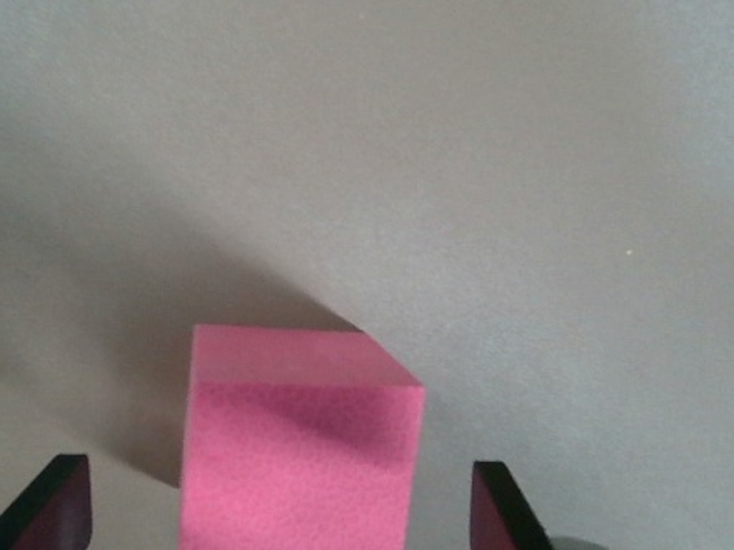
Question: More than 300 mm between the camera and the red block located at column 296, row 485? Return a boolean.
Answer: False

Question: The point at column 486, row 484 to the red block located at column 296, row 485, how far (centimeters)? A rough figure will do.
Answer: 5 cm

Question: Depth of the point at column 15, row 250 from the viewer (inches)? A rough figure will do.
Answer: 8 in

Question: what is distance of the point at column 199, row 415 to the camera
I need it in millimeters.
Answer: 151 mm

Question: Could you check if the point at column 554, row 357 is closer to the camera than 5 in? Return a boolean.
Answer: False

